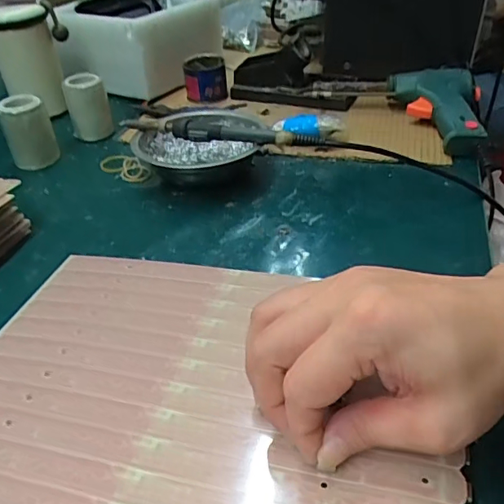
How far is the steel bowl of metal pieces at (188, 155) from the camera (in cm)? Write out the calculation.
Edge pixels: (130, 144), (268, 127)
Physical size ≈ 13.4 cm
Size in the image = √((268 - 130)² + (144 - 127)²) = 139 px
Focal length ≈ 500 px
Depth = focal length · physical size / size in the image = 500 · 13.4 / 139 = 48.2 cm
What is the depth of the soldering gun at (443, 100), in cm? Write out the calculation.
Edge pixels: (386, 94), (473, 94)
Physical size ≈ 9.4 cm
Size in the image = 473 - 386 = 87 px
Depth = focal length · physical size / size in the image = 500 · 9.4 / 87 = 54.0 cm
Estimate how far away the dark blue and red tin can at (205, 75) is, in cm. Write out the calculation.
Edge pixels: (205, 53), (205, 103)
Physical size ≈ 6.0 cm
Size in the image = 103 - 53 = 50 px
Depth = focal length · physical size / size in the image = 500 · 6.0 / 50 = 60.0 cm
